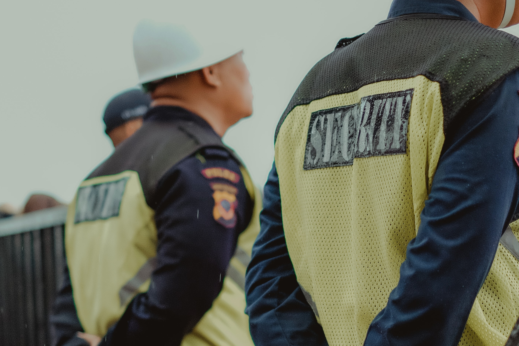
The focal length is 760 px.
The estimate for the length of the red and blue insignia at pixel (224,204) is 0.12m.
The distance between the lens and the black rectangular patch at pixel (358,130) is 1.45m.
The segment joining the black rectangular patch at pixel (358,130) and the black cap at pixel (125,108) has a length of 1.53m.
